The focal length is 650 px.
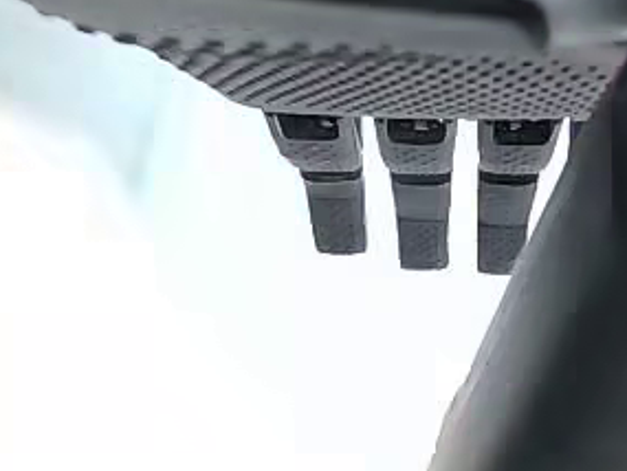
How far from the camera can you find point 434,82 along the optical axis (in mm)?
79

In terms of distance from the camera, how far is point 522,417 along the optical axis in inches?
2.31

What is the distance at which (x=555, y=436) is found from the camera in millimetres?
56

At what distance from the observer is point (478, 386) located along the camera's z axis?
68mm

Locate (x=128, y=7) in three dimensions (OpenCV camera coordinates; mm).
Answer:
(-15, -20, 65)

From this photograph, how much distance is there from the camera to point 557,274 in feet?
0.182

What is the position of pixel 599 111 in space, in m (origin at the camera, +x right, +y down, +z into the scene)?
(0.024, -0.011, 0.054)

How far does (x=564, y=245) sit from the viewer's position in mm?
55

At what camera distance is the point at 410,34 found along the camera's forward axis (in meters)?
0.063

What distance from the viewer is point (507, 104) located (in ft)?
0.278

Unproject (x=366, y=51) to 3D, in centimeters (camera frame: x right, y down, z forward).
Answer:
(0.6, -2.0, 7.5)

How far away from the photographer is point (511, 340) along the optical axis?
0.061m
